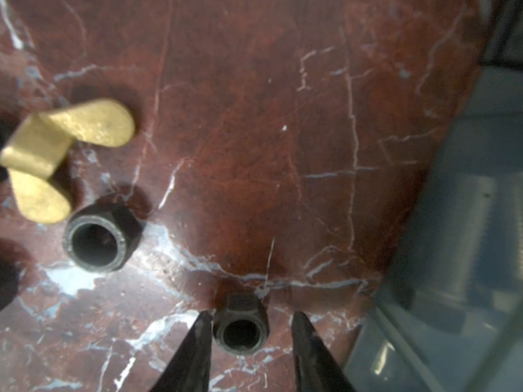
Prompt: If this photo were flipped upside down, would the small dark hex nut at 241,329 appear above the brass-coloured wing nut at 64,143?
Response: Yes.

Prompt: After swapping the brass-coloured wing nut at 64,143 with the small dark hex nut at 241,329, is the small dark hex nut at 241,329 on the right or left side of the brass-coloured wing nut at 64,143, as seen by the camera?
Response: Left.

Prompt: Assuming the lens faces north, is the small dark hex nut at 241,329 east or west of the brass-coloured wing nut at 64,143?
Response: East.

